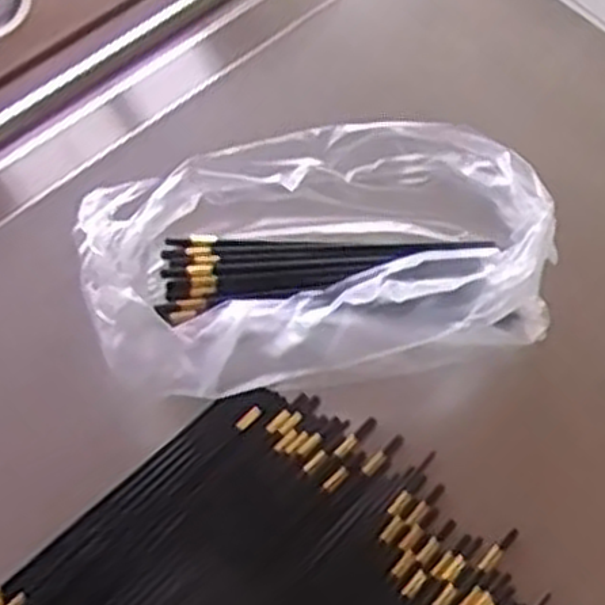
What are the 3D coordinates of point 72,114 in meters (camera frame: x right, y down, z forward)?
(-0.209, -0.171, 0.893)

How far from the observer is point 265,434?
28.45 inches

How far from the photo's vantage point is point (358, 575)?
0.68 metres

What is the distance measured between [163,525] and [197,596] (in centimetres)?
5.4

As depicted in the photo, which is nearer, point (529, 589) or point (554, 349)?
point (529, 589)

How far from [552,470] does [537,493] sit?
0.083ft

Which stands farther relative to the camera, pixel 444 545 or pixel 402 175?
pixel 402 175

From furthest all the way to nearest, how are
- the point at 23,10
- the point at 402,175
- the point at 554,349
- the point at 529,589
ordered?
the point at 23,10
the point at 554,349
the point at 402,175
the point at 529,589

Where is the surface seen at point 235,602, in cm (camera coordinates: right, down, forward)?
(-4.5, 20.0, 67.2)

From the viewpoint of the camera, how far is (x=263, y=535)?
0.69 meters

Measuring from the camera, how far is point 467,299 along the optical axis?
0.68m

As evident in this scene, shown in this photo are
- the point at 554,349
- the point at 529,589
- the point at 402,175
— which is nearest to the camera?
the point at 529,589

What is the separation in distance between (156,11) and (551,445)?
1.844 feet

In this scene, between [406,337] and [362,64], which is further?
[362,64]

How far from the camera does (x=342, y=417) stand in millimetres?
736

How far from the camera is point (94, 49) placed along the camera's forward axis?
3.083 ft

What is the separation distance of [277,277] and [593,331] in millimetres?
293

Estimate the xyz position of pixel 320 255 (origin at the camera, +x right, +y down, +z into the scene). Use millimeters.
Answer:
(15, -38, 804)

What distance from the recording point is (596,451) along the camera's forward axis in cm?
91.3

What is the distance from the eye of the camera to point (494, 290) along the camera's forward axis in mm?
686

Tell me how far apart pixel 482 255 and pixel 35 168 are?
39.7 cm

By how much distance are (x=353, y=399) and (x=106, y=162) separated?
0.30 m

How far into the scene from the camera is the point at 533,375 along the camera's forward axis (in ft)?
2.88
